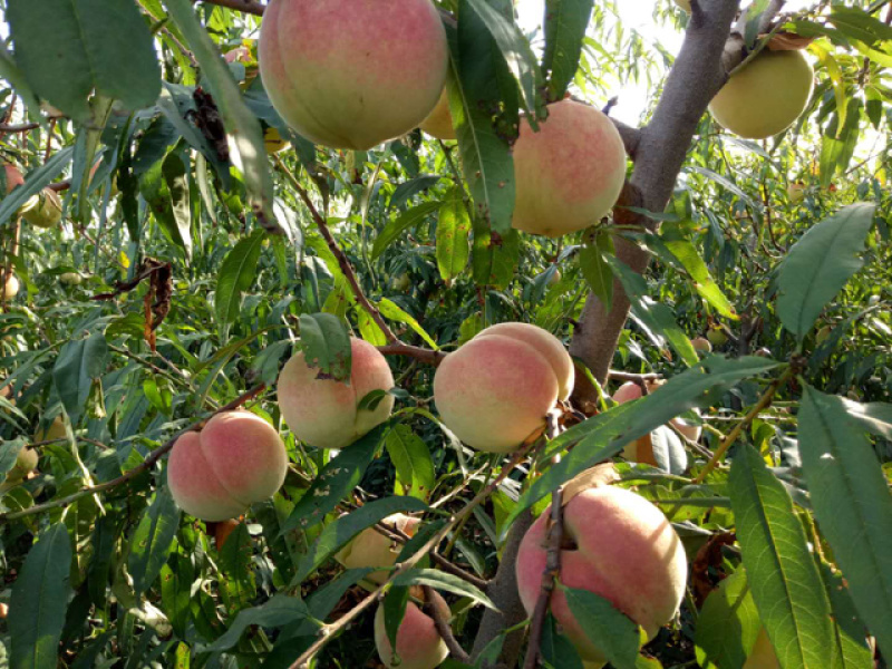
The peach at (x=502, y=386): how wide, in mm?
73 millimetres or so.
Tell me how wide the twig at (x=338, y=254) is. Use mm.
roughly 5 millimetres
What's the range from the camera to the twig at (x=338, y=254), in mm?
Estimated at 638 millimetres.
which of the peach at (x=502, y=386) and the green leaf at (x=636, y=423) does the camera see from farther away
The peach is further away.
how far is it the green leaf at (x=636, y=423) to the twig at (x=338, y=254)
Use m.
Approximately 0.276 metres.
